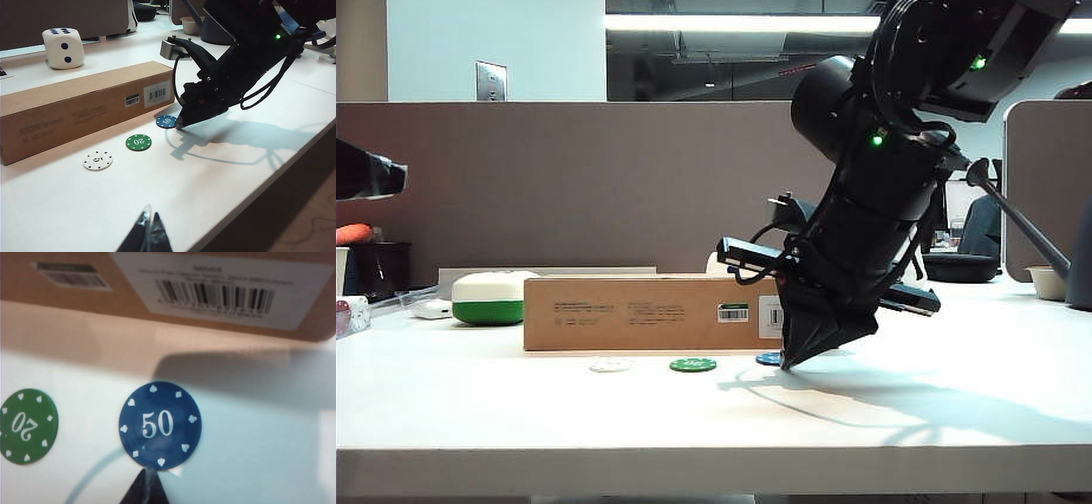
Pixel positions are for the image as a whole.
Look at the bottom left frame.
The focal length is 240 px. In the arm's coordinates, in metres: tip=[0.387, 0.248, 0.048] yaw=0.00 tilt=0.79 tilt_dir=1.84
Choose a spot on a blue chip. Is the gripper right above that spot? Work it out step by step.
Blue chip: pixel (160, 425)
Where the gripper would land: (156, 466)
Error right in the picture ≈ 0.002 m
Error up in the picture ≈ 0.018 m
Picture right, in the arm's axes = (cos(yaw), sin(yaw)) = (cos(0.00), sin(0.00)) = (1.000, 0.000)
Picture up, in the arm's axes = (-sin(yaw), cos(yaw)) = (0.000, 1.000)
Move = error right × picture right + error up × picture up = 0.002 × (1.000, 0.000) + 0.018 × (0.000, 1.000) = (0.002, 0.018) m
Target = tip + move = (0.387, 0.248) + (0.002, 0.018) = (0.389, 0.266) m
Distance to move = √(0.002² + 0.018²) = 0.018 m
Lined up (within 0.02 m)? 0.018 < 0.02, so yes
